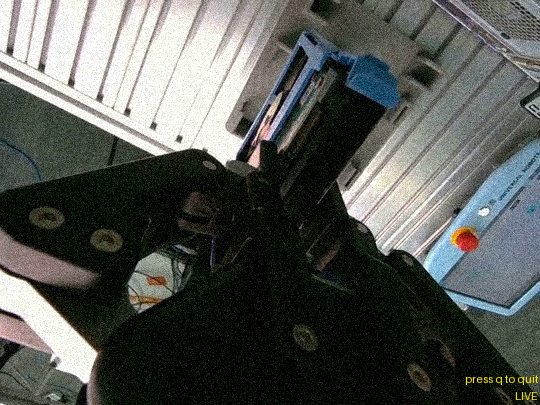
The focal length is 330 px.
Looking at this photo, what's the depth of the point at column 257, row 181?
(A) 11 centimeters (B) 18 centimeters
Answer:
(A)
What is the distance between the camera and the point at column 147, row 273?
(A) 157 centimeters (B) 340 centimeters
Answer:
(A)
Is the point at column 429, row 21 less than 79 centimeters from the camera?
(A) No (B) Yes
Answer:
(B)
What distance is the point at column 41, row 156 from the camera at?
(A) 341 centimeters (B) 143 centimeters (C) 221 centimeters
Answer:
(B)
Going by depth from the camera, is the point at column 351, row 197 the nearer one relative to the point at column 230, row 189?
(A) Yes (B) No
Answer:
(B)
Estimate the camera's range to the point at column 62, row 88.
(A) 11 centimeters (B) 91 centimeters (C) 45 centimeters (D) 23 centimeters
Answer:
(C)
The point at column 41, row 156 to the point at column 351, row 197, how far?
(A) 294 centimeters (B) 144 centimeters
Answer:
(B)
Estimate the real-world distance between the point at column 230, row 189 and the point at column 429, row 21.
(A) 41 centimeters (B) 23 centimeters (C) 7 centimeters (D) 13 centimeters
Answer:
(A)
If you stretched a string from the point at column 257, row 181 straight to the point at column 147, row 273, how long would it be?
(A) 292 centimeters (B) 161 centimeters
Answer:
(B)
